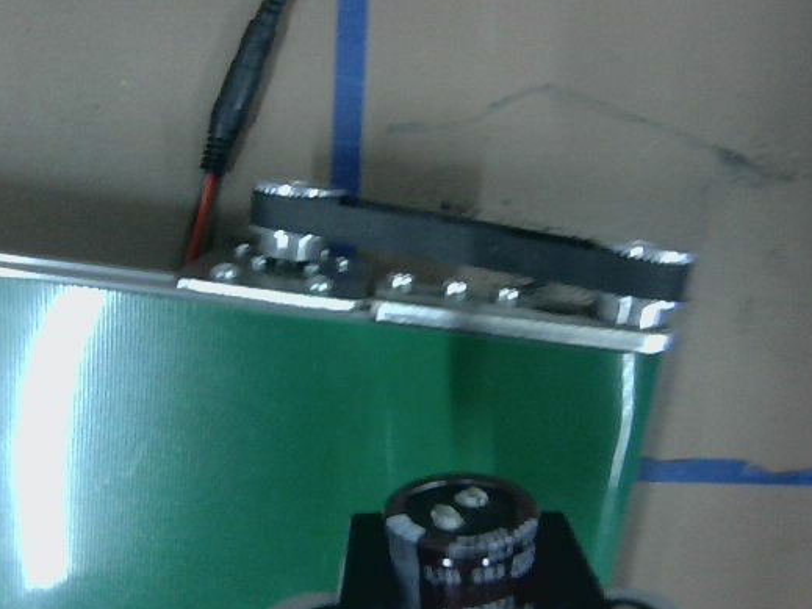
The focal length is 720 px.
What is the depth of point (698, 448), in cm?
26.0
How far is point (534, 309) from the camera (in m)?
0.181
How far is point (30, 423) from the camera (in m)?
0.182
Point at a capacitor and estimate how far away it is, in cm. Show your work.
Location: (459, 529)
Edges: (395, 569), (532, 569)
Size in the image = 532 - 395 = 137 px
Real size ≈ 2.4 cm
Depth = focal length * real size / size in the image = 720 * 2.4 / 137 = 12.6 cm
